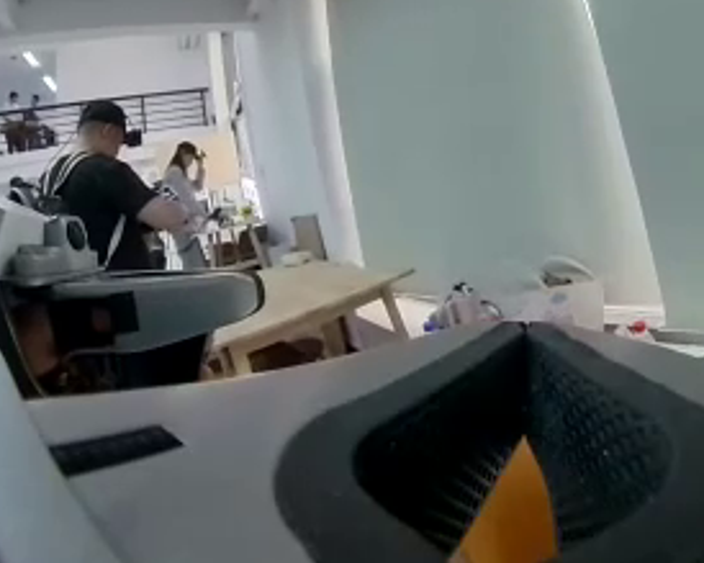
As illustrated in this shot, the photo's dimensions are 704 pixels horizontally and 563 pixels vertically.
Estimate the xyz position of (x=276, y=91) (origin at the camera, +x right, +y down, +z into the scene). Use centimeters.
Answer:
(-66.0, -137.3, 289.7)

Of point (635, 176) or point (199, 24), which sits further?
point (199, 24)

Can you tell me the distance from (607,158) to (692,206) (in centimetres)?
28.5

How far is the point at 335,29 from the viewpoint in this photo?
203.6 centimetres

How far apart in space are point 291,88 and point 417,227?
1.38 m

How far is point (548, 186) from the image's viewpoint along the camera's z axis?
109.0 centimetres

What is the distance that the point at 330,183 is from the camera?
237.9 centimetres

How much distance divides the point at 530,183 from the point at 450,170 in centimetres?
42.1

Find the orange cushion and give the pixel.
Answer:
[515,541]

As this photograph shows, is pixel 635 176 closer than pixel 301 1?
Yes

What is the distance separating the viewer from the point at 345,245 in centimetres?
247.1

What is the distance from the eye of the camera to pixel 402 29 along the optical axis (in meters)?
1.47

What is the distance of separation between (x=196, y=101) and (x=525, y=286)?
27.774 feet

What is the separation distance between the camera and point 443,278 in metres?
1.87

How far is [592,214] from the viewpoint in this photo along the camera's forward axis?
987 mm

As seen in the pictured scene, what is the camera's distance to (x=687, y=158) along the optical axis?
0.62 m

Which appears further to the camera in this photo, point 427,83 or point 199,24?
point 199,24

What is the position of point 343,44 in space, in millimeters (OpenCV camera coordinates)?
(-139, -1283, 2003)
